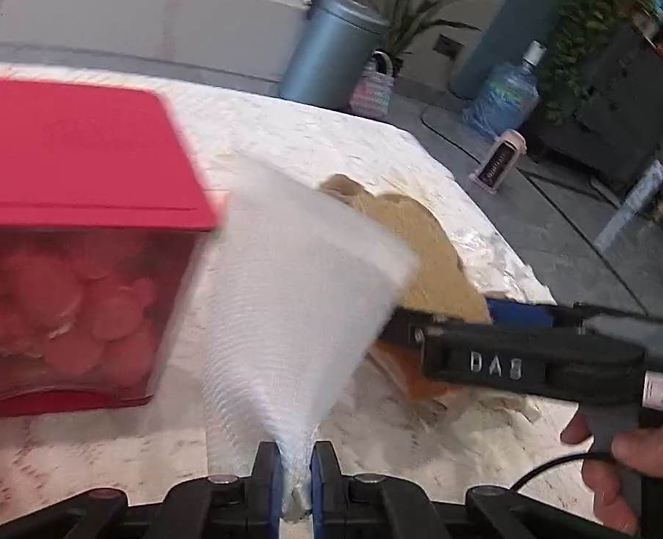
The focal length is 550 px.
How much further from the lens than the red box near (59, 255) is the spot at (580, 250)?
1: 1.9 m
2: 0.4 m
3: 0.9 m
1
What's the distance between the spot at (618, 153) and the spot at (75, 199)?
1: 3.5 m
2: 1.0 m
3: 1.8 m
1
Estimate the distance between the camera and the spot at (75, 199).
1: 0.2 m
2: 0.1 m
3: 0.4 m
1
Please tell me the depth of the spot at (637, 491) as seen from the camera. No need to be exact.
0.2 m
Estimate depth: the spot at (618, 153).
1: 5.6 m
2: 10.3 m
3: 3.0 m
3
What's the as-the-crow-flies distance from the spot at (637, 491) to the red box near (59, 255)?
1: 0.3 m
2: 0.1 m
1
